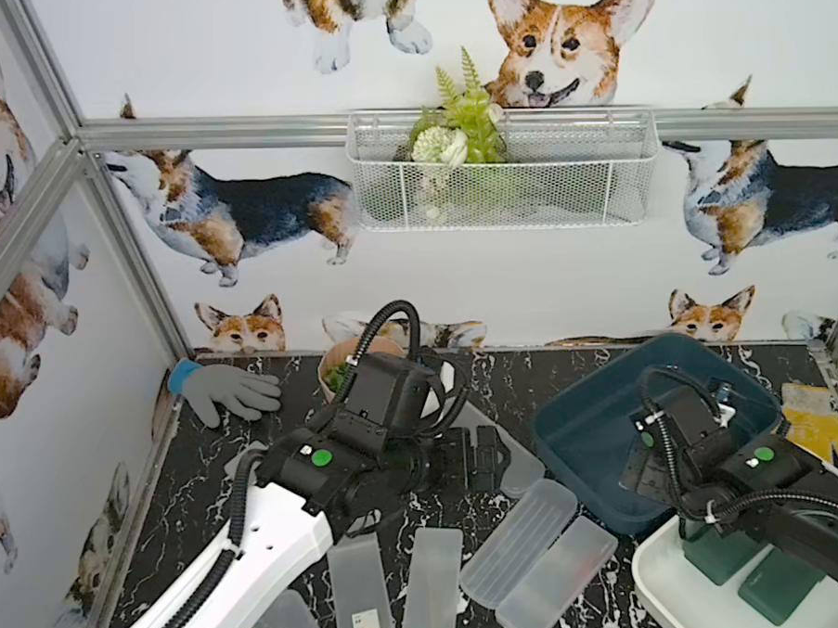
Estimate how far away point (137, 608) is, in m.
0.937
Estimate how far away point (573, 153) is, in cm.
96.5
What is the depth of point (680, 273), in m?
1.160
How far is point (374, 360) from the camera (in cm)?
57.5
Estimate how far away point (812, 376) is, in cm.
121.3
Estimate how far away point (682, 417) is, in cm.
62.6
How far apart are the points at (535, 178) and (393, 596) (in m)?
0.581
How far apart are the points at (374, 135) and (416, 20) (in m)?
0.149
